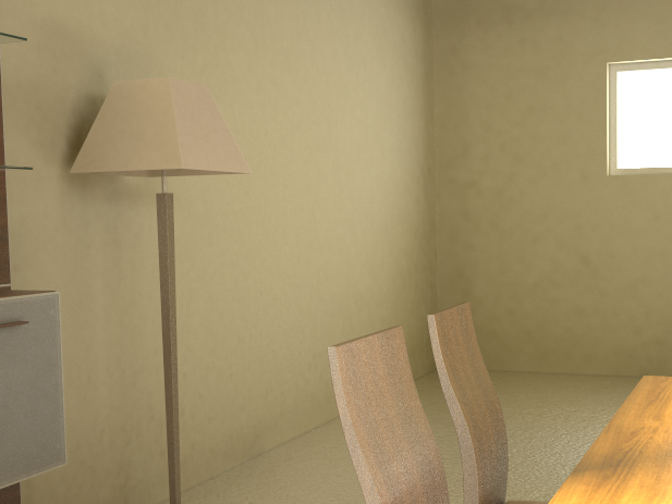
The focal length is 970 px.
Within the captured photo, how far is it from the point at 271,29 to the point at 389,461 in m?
3.81

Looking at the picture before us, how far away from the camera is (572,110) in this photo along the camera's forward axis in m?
7.31

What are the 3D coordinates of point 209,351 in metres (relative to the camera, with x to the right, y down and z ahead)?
(-0.61, 0.48, 4.68)

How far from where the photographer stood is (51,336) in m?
3.12

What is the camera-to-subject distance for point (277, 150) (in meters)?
5.33

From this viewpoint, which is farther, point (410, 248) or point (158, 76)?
point (410, 248)

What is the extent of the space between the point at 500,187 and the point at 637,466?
595 centimetres

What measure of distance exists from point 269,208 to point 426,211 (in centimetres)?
257

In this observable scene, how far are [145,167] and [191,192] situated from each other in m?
1.00

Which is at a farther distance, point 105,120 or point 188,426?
point 188,426

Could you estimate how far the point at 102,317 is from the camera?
3960 millimetres

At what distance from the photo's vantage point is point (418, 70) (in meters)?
7.42

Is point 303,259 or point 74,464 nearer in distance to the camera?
point 74,464

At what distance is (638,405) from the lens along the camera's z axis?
228cm

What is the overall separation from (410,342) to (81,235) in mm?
3795

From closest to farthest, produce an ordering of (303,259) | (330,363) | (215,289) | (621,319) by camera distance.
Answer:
(330,363), (215,289), (303,259), (621,319)

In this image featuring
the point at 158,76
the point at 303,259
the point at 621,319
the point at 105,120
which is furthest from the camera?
the point at 621,319

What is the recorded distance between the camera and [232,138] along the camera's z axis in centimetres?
389

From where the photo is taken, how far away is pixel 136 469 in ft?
13.6

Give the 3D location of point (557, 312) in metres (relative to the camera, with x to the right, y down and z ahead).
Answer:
(1.72, 0.47, 7.42)

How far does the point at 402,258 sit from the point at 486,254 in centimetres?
90

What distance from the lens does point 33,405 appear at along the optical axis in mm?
3041

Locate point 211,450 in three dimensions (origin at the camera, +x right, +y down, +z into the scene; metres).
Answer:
(-0.60, 0.96, 4.69)
